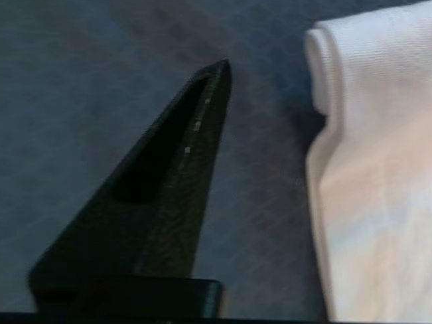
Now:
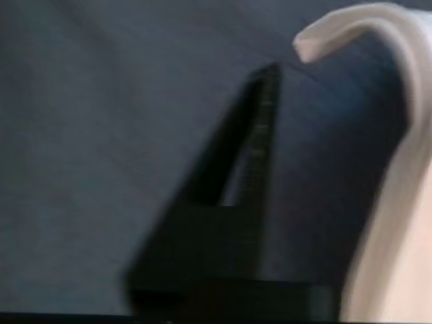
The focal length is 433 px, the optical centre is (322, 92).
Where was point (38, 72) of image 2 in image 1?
out of view
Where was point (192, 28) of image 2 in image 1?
out of view
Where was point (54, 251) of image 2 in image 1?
out of view
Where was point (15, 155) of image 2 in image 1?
out of view
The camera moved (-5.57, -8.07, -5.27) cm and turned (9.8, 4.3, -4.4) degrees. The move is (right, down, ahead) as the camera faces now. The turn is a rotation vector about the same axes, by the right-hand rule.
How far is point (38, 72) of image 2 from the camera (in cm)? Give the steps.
Same point in image 1: out of view, so can't triangulate
Estimated depth: about 16.3 cm
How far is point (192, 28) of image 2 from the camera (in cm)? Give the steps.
Same point in image 1: out of view, so can't triangulate
Estimated depth: about 17.2 cm
